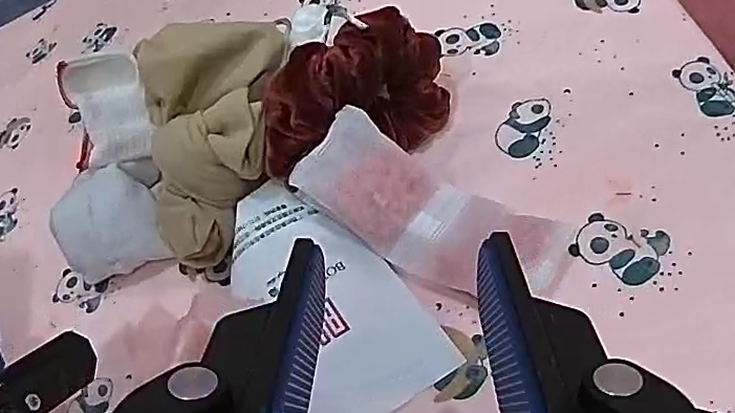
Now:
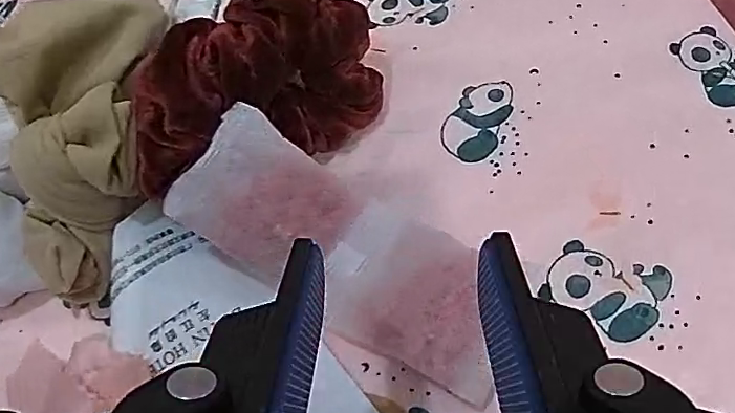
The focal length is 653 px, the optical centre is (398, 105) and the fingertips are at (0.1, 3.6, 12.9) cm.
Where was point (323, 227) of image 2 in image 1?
[408, 199]
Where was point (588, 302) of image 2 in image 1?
[607, 256]
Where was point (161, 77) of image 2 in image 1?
[289, 83]
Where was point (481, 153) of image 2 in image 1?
[526, 151]
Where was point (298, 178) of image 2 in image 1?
[392, 161]
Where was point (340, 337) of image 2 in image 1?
[419, 282]
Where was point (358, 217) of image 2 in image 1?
[434, 193]
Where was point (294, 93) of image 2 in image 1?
[382, 103]
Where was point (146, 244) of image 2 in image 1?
[264, 216]
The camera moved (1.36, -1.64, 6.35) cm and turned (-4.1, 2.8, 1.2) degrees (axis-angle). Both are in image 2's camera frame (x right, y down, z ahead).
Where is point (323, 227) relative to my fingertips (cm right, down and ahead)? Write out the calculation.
Same point in image 1: (408, 199)
Lens distortion: small
With the camera's turn undone = (408, 199) rotated by (4.1, -2.8, -1.2) degrees = (378, 152)
Parallax in y = 152 − 227 = -75 px
Pixels from centre = 152 − 105 = 47 px
Depth = (focal length × move down − pixels from centre × move ahead) ÷ parallax = (653 × (-1.64) − 47 × 6.35) ÷ (-75) = (-1070.92 − 298.45) ÷ (-75) = -1369.37 ÷ (-75) = 18.3 cm
Right of the camera = (x − centre x) × depth ÷ focal length = (323 − 398) × 18.3 ÷ 653 = -2.1 cm
Down from the camera = (y − centre y) × depth ÷ focal length = (227 − 105) × 18.3 ÷ 653 = 3.4 cm
From the fingertips = (right, down, depth) − fingertips = (-2.1, 3.4, 18.3) − (0.1, 3.6, 12.9) = (-2.2, -0.2, 5.4) cm
Between the fingers? no
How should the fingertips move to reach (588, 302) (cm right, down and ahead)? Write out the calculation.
Same point in image 1: (607, 256)
Lens distortion: noticeable, but triangulation still works here
With the camera's turn undone = (607, 256) rotated by (4.1, -2.8, -1.2) degrees = (572, 202)
Parallax in y = 202 − 302 = -100 px
Pixels from centre = 202 − 105 = 97 px
Depth = (focal length × move down − pixels from centre × move ahead) ÷ parallax = (653 × (-1.64) − 97 × 6.35) ÷ (-100) = (-1070.92 − 615.95) ÷ (-100) = -1686.87 ÷ (-100) = 16.9 cm
Right of the camera ≈ 5.3 cm
Down from the camera ≈ 5.4 cm
From the fingertips = (right, down, depth) − fingertips = (5.3, 5.4, 16.9) − (0.1, 3.6, 12.9) = (5.2, 1.8, 4.0) cm
Between the fingers? no
